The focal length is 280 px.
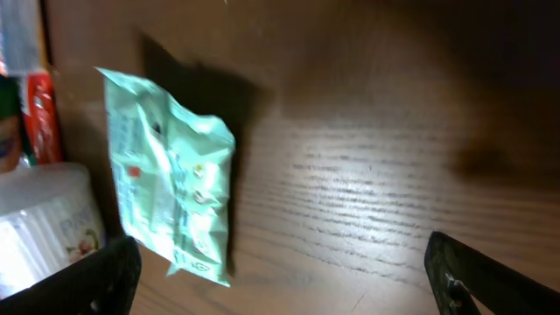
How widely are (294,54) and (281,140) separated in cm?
4.1

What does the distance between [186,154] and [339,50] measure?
8.3 cm

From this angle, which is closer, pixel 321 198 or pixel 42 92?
pixel 321 198

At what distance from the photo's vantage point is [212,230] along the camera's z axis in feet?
0.526

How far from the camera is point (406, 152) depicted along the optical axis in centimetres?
11.8

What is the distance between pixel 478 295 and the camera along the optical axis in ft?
0.233

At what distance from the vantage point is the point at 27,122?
223 mm

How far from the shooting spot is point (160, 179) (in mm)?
159

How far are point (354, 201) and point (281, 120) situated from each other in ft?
0.173

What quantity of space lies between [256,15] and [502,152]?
4.43 inches

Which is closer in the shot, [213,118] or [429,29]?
[429,29]

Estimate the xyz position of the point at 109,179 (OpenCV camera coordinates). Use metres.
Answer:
(-0.132, 0.018, 0.222)

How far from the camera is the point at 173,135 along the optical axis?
13.6 centimetres

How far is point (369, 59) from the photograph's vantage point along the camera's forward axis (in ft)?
0.366

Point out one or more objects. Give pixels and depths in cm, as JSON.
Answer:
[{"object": "tub", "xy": [39, 228], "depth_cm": 18.3}]

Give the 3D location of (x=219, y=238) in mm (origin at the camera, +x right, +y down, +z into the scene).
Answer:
(-34, 48, 166)

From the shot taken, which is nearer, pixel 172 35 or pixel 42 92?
pixel 172 35

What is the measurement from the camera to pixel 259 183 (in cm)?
15.8
